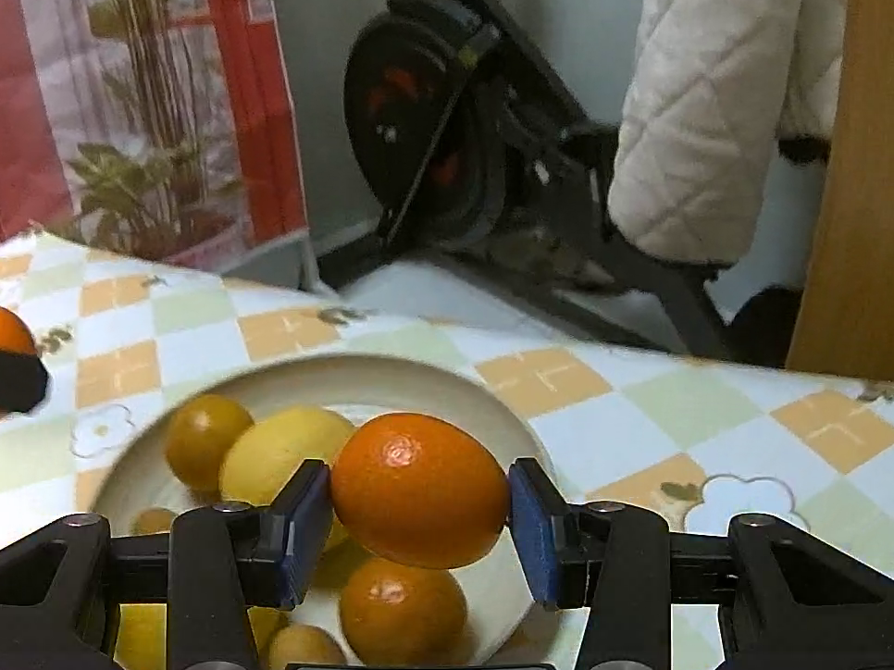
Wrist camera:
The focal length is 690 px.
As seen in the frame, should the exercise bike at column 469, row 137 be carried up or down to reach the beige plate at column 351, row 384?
down
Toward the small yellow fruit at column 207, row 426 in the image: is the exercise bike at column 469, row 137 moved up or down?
down
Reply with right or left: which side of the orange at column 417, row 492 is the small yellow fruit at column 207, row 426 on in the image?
left
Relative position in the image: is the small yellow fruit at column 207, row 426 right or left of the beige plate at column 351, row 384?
left
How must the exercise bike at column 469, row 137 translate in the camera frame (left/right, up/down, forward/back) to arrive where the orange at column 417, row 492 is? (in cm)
8 left, then 34 down, then 102 back
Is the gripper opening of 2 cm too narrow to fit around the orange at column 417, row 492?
yep
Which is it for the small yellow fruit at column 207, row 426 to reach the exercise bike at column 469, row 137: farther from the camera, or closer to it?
farther
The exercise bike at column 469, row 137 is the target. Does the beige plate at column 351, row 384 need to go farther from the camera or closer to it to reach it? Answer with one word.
farther
